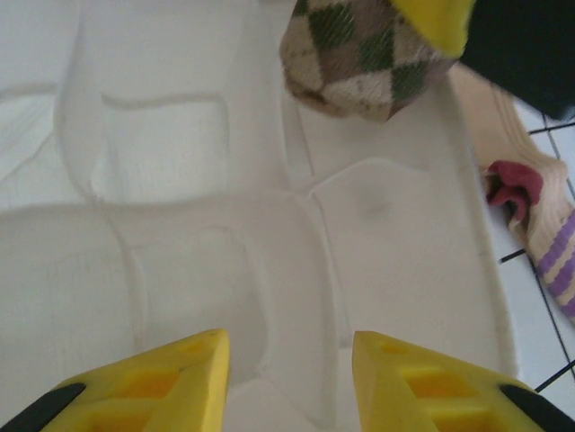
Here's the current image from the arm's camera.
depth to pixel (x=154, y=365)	7.1 cm.
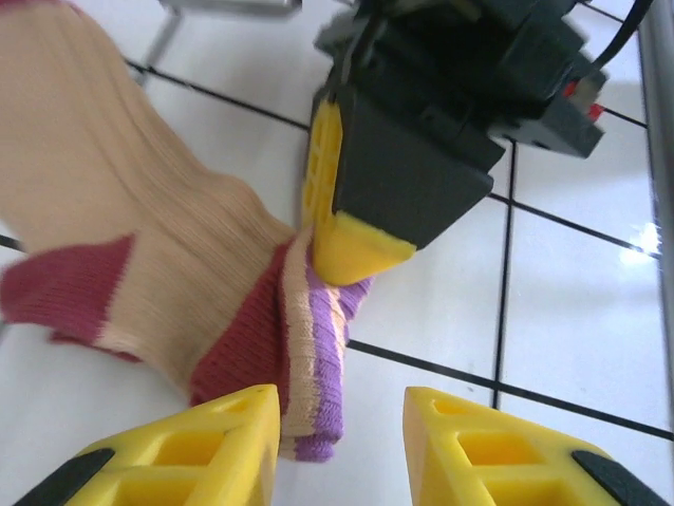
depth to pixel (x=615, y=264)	23.5 cm.
